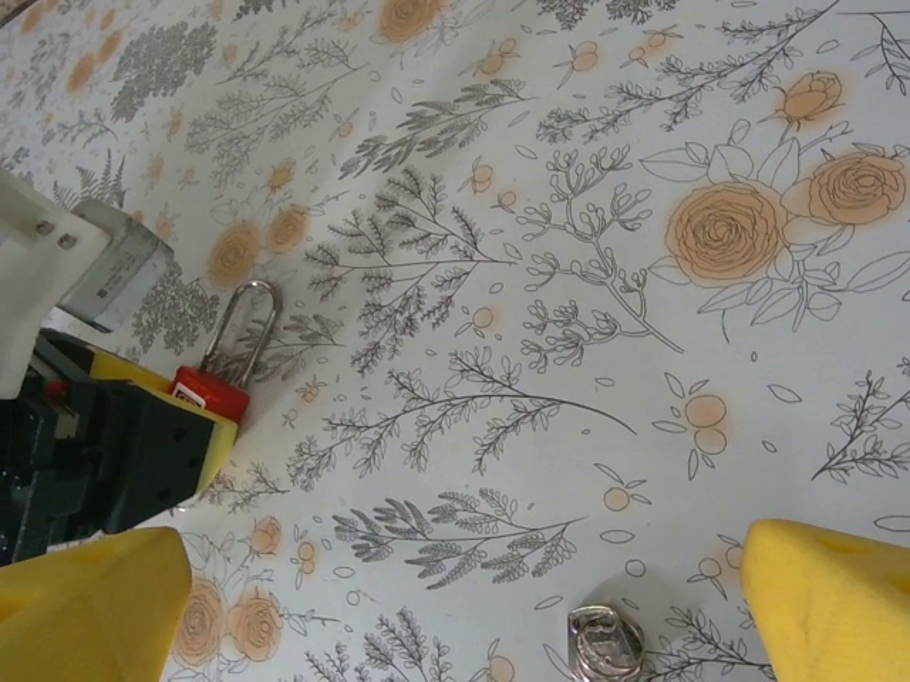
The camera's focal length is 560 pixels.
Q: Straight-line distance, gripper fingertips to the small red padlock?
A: 228mm
